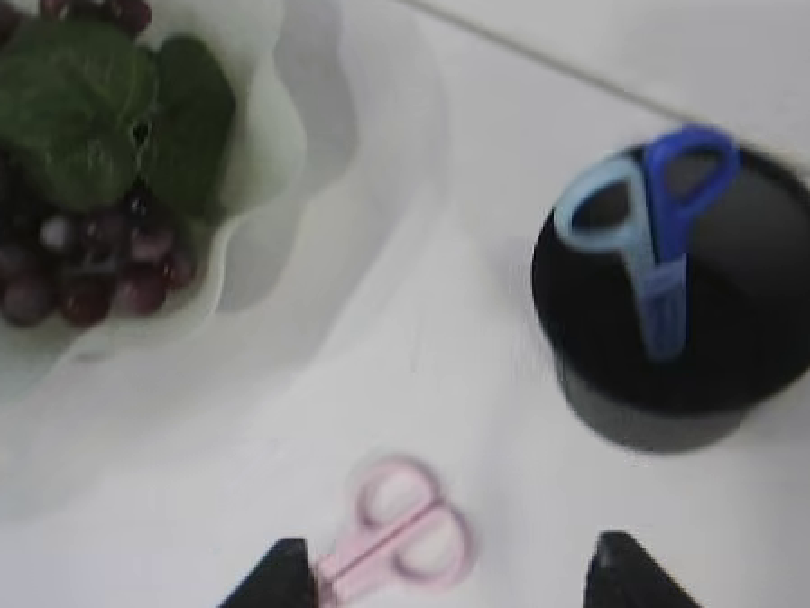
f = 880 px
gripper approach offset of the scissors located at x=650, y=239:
15 centimetres
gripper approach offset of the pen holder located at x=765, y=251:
16 centimetres
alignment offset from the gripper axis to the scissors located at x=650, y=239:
6 centimetres right and 0 centimetres up
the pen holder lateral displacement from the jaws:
10 centimetres right
